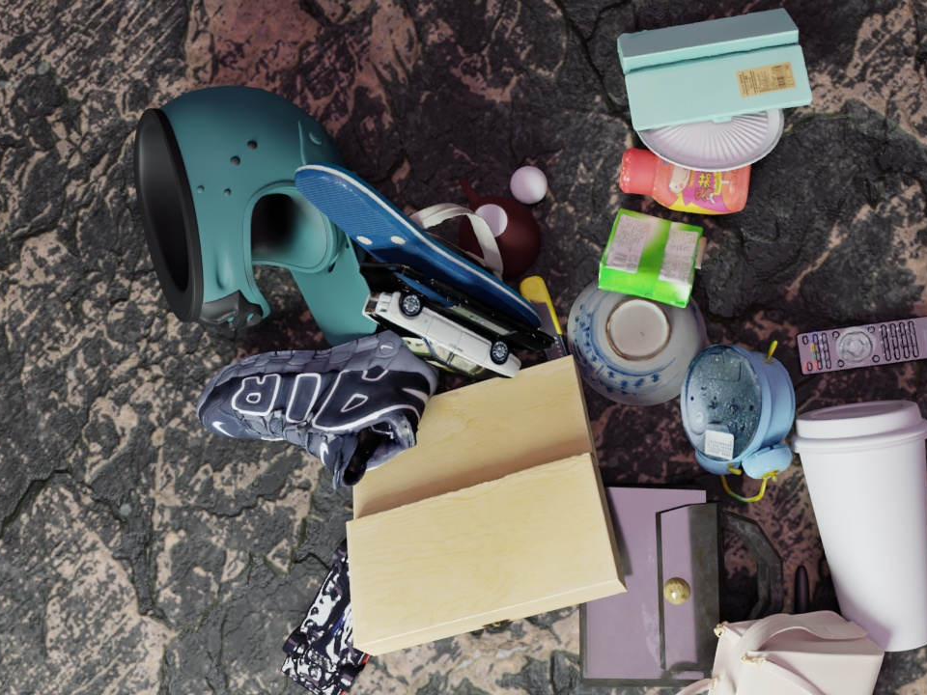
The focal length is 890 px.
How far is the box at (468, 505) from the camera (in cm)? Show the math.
Edge pixels: (347, 550), (603, 484)
Real size parallel to the image plane ≈ 25.6 cm
Size in pixels = √((603 − 347)² + (550 − 484)²) = 264 px
Distance from the camera = focal length × real size / size in pixels = 890 × 25.6 / 264 = 86.3 cm
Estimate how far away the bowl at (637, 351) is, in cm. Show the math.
Edge pixels: (567, 340), (708, 340)
Real size parallel to the image plane ≈ 14.6 cm
Size in pixels = 708 − 567 = 141 px
Distance from the camera = focal length × real size / size in pixels = 890 × 14.6 / 141 = 92.2 cm
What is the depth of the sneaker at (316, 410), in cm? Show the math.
Edge pixels: (198, 397), (431, 397)
Real size parallel to the image plane ≈ 23.0 cm
Size in pixels = 431 − 198 = 233 px
Distance from the camera = focal length × real size / size in pixels = 890 × 23.0 / 233 = 87.9 cm
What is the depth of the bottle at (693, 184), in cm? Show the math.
Edge pixels: (620, 173), (747, 194)
Real size parallel to the image plane ≈ 13.6 cm
Size in pixels = √((747 − 620)² + (194 − 173)²) = 129 px
Distance from the camera = focal length × real size / size in pixels = 890 × 13.6 / 129 = 93.8 cm
